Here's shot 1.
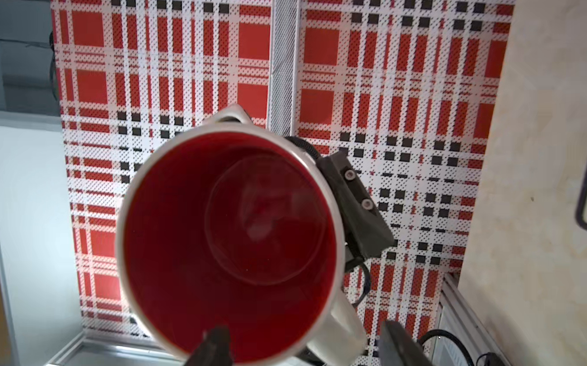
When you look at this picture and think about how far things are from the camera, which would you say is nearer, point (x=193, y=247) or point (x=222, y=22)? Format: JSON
{"answer": "point (x=193, y=247)"}

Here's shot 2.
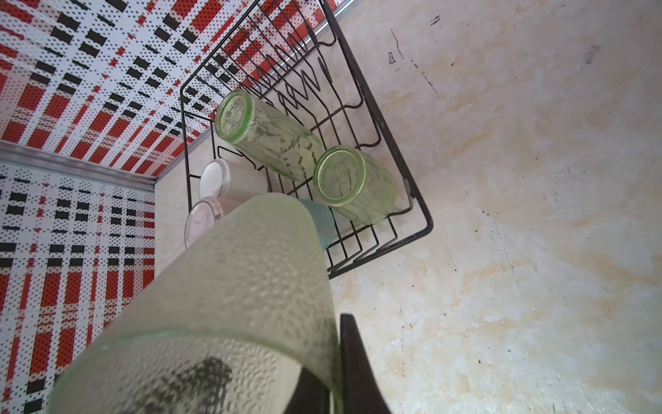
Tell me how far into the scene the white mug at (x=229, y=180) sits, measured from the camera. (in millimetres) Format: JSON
{"answer_mm": 352}

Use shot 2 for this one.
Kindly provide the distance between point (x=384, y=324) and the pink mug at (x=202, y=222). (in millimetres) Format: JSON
{"answer_mm": 269}

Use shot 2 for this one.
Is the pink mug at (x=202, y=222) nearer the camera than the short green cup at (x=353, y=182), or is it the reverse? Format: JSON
{"answer": "short green cup"}

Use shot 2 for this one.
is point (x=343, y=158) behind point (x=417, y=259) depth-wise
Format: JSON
{"answer": false}

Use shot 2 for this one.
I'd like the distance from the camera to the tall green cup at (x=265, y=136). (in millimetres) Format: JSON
{"answer_mm": 288}

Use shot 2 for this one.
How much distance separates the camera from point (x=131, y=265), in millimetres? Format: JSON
{"answer_mm": 641}

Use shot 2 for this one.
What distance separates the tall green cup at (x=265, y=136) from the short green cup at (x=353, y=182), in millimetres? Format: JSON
{"answer_mm": 130}

